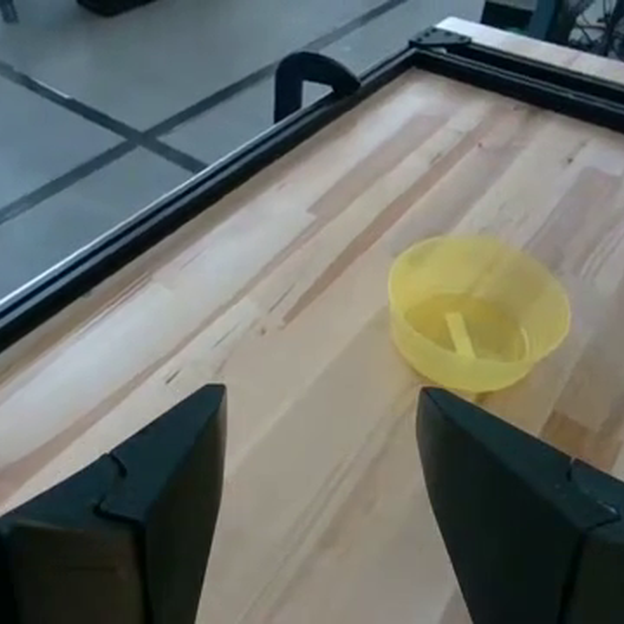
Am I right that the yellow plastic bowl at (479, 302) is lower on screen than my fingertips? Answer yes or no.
no
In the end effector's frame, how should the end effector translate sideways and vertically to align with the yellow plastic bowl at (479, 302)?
137 mm to the right, 78 mm down
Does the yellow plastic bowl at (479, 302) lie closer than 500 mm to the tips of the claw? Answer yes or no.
yes
